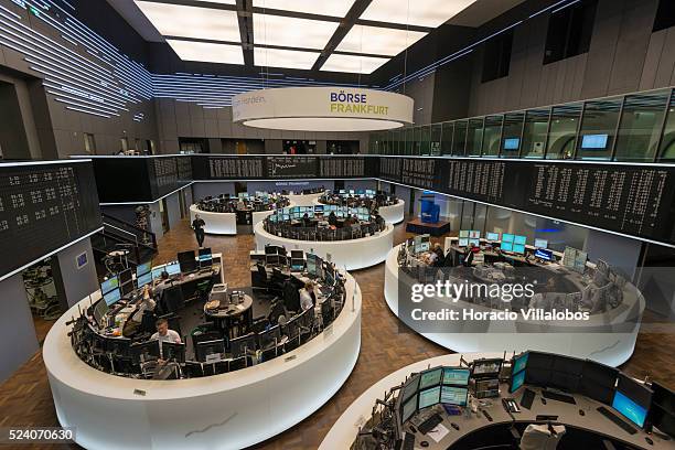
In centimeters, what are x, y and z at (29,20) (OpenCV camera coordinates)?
(-723, -480, 713)

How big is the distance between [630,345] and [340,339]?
568cm

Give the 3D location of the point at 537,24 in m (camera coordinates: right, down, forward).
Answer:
(7.51, -7.51, 11.41)

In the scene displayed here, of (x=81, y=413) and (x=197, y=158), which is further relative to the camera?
(x=197, y=158)

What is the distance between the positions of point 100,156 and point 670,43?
16.4 metres

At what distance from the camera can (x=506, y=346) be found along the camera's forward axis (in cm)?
577

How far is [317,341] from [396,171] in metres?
14.5

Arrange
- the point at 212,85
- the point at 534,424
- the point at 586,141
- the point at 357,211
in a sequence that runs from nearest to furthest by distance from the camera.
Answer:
1. the point at 534,424
2. the point at 586,141
3. the point at 357,211
4. the point at 212,85

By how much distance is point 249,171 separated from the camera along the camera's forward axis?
18812 mm

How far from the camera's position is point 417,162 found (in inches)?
605

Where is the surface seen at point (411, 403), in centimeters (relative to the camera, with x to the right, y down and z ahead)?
(89, 213, 364)

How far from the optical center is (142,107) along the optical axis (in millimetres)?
15938

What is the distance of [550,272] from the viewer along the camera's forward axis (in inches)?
308

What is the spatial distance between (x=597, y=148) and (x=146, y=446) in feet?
34.2

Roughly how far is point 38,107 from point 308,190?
1332 centimetres

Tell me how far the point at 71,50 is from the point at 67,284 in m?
6.93

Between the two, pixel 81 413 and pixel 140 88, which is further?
pixel 140 88

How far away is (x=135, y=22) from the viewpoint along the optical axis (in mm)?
14188

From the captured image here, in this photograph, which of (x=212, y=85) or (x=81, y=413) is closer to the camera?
(x=81, y=413)

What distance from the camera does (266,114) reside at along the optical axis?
17.0 ft

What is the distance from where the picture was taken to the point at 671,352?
20.2ft

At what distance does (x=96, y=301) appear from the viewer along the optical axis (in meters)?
5.81

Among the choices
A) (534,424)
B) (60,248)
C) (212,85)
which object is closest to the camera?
(534,424)
